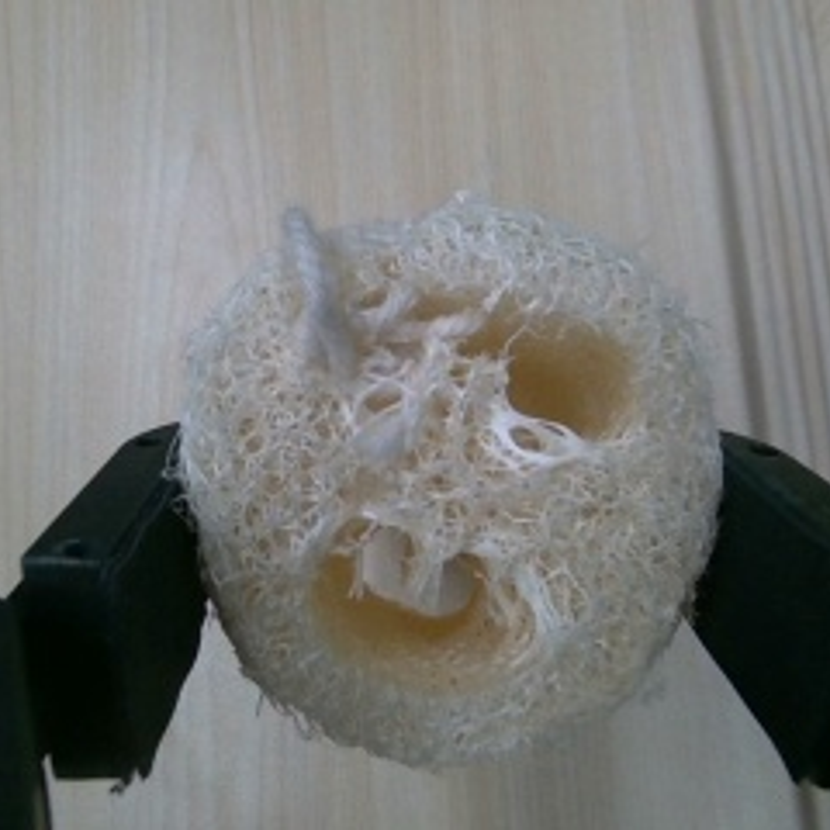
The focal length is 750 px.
<question>Does the pale round loofah sponge measure wider than 8.2 cm across? True or false?</question>
<answer>false</answer>
